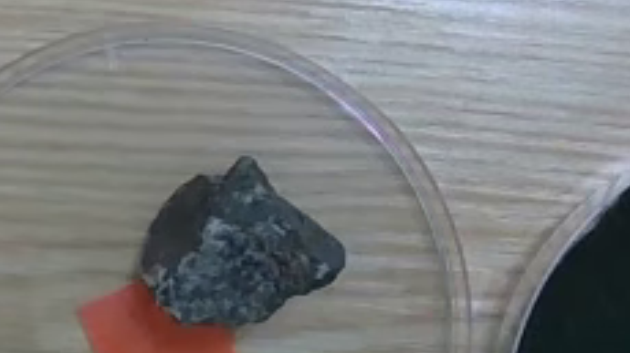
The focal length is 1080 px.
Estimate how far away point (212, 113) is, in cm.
17.5
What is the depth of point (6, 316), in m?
0.176
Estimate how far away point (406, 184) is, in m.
0.177
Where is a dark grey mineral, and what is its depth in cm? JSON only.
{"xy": [231, 250], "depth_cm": 16.5}
